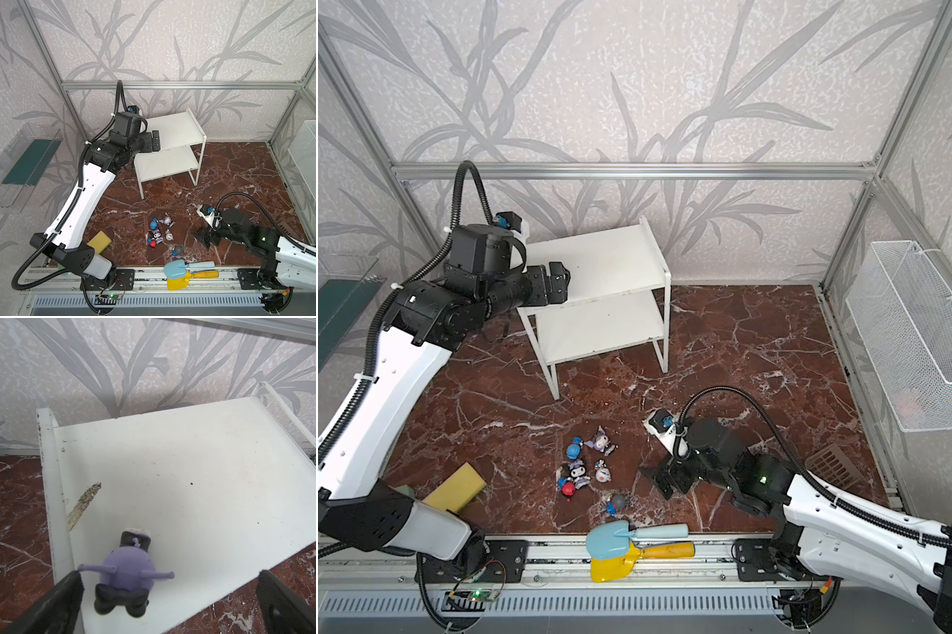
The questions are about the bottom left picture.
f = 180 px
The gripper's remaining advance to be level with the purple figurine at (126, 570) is 1.1 cm.
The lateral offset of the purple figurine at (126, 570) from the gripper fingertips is 2.4 cm left.
